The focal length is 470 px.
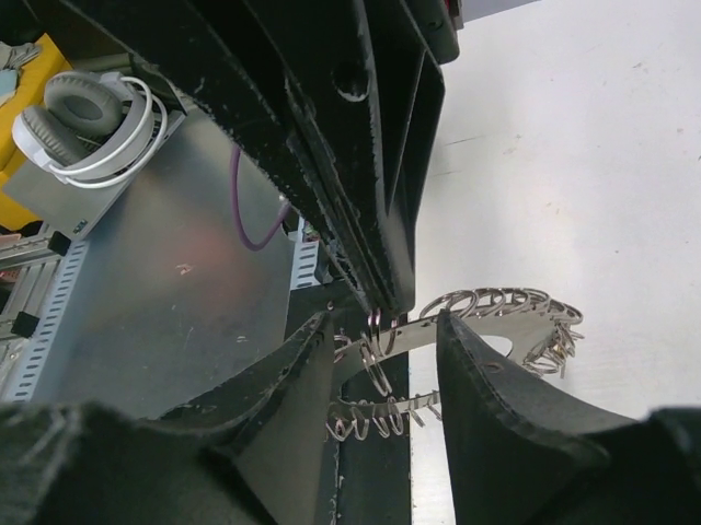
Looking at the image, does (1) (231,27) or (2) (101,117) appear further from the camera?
(2) (101,117)

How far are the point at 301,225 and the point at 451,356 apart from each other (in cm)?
44.4

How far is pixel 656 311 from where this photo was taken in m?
0.345

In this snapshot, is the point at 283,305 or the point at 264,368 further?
the point at 283,305

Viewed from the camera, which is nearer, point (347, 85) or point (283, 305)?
point (347, 85)

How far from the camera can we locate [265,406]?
0.078 m

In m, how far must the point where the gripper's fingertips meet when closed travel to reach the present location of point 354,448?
0.278

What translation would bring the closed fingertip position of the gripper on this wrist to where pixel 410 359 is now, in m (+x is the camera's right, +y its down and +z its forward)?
(0.042, 0.065, 0.260)

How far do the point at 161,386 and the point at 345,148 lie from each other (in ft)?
1.526

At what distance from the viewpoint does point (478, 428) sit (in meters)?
0.079

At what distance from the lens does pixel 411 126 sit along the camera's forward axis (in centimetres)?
15.5

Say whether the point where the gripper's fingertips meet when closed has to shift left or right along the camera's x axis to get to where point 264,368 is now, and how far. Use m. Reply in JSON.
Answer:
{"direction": "left", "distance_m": 0.028}

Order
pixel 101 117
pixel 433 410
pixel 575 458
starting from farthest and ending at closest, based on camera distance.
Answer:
pixel 101 117 → pixel 433 410 → pixel 575 458

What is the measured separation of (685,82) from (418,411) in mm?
405

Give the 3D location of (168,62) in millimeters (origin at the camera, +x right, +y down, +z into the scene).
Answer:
(-38, -42, 103)

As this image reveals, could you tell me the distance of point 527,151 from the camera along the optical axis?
46.8 centimetres

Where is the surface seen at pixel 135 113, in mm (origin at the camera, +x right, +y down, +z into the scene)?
(-295, -207, 678)

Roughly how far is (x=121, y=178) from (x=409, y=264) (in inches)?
25.14

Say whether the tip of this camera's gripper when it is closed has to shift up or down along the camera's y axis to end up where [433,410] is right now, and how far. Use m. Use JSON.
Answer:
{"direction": "down", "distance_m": 0.090}

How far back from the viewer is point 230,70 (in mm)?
104

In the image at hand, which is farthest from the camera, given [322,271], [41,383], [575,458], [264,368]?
[41,383]

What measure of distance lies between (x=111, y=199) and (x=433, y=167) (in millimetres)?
455

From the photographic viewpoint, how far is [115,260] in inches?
25.49

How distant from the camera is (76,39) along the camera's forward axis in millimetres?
832

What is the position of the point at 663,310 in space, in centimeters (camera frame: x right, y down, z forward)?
(24.1, 3.7, 34.3)

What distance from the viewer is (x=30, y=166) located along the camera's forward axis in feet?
2.811

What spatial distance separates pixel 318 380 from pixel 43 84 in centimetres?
262.2
